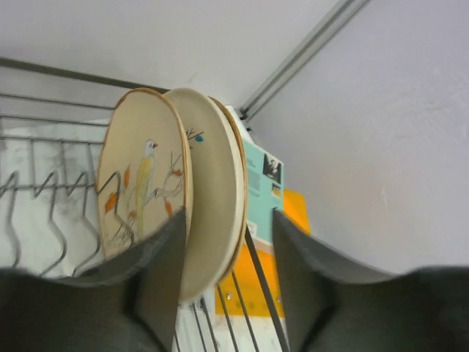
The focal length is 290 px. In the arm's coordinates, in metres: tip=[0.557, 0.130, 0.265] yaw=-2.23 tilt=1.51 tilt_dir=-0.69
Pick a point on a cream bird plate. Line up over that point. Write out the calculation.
Cream bird plate: pixel (217, 165)
Spot straight below the gripper: (117, 306)
Gap right in the image ≈ 0.015 m
Gap up in the image ≈ 0.070 m
Image right, in the arm's axes = (cos(yaw), sin(yaw)) = (cos(-2.23), sin(-2.23)) = (-0.612, -0.790)
Image up, in the arm's axes = (-sin(yaw), cos(yaw)) = (0.790, -0.612)
Move = gap right × image right + gap up × image up = 0.015 × (-0.612, -0.790) + 0.070 × (0.790, -0.612) = (0.046, -0.055) m
Goal = tip + move = (0.557, 0.130) + (0.046, -0.055) = (0.603, 0.075) m
Length of the move = √(0.046² + (-0.055)²) = 0.072 m
Lined up before the move (within 0.02 m)? 0.072 ≥ 0.02, so no
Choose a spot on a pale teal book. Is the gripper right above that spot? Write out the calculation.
Pale teal book: pixel (266, 170)
Spot straight below the gripper: (117, 306)
Gap right in the image ≈ 0.207 m
Gap up in the image ≈ 0.255 m
Image right, in the arm's axes = (cos(yaw), sin(yaw)) = (cos(-2.23), sin(-2.23)) = (-0.612, -0.790)
Image up, in the arm's axes = (-sin(yaw), cos(yaw)) = (0.790, -0.612)
Move = gap right × image right + gap up × image up = 0.207 × (-0.612, -0.790) + 0.255 × (0.790, -0.612) = (0.075, -0.320) m
Goal = tip + move = (0.557, 0.130) + (0.075, -0.320) = (0.632, -0.190) m
Length of the move = √(0.075² + (-0.320)²) = 0.329 m
Lined up (within 0.02 m)? 0.329 ≥ 0.02, so no
